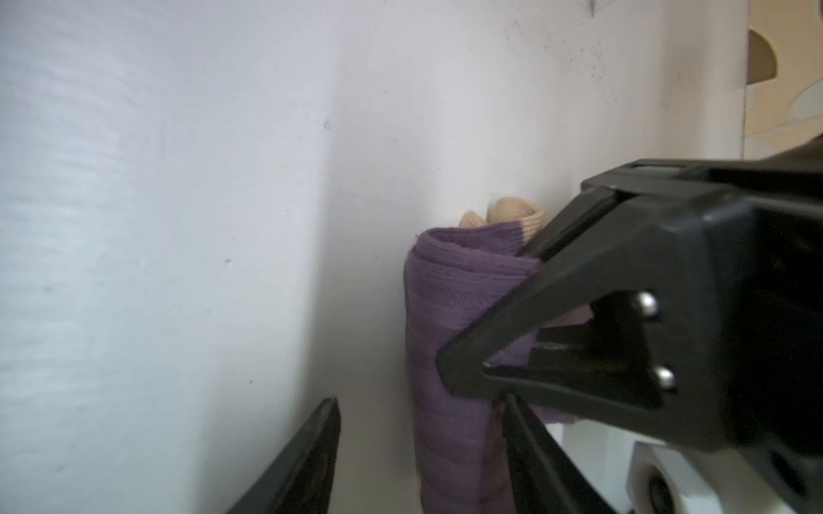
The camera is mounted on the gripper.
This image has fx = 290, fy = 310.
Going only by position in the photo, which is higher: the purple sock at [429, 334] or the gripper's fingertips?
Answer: the purple sock at [429, 334]
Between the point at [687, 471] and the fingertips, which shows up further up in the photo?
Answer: the fingertips
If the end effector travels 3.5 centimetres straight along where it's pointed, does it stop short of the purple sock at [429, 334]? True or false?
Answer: false
